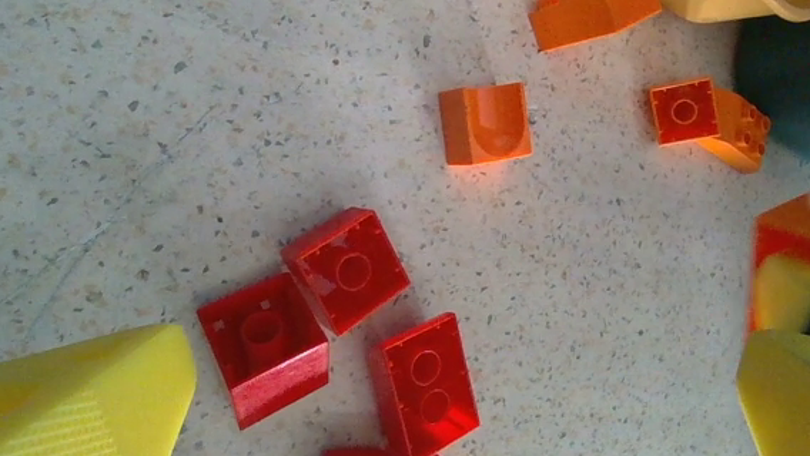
The arm sets a ruler down so it separates the red lego seen at (267, 339) from the tall orange wedge-shaped plastic brick seen at (482, 118). Which side of the ruler is the tall orange wedge-shaped plastic brick seen at (482, 118) on in the image, left or right? Answer: Right.
To line up the gripper with the red lego seen at (267, 339), which way, left or right, should the gripper be moved in the camera's view? Answer: Left.
